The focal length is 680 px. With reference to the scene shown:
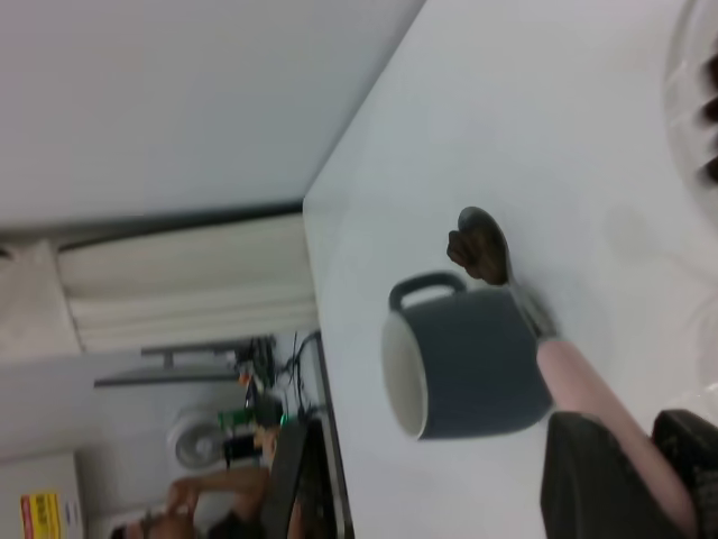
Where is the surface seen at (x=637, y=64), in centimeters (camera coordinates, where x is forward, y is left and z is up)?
(30.6, -12.6, 9.4)

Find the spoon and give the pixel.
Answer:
(589, 386)

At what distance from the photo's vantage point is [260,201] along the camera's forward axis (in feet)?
3.076

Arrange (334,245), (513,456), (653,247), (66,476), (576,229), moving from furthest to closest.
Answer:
(66,476) → (334,245) → (513,456) → (576,229) → (653,247)

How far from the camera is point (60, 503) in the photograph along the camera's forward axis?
263.8 centimetres

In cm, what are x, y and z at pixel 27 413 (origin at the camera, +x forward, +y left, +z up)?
(263.1, 124.4, -52.5)

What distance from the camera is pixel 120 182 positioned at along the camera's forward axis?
2.600ft

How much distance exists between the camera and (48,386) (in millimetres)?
2650

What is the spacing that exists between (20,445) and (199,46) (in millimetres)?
2521

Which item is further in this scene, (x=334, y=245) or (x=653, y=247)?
(x=334, y=245)

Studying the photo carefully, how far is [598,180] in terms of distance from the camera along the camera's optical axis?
34.2 centimetres

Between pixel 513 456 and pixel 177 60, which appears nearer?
pixel 513 456

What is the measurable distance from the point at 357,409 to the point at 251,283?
238mm

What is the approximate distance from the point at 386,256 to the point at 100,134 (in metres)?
0.299

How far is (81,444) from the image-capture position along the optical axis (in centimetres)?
267.6

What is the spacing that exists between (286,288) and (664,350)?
68.0 centimetres

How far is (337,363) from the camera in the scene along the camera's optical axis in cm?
89.5

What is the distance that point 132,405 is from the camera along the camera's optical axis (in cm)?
273.2

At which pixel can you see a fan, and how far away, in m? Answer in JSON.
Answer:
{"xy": [199, 439], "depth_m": 2.718}
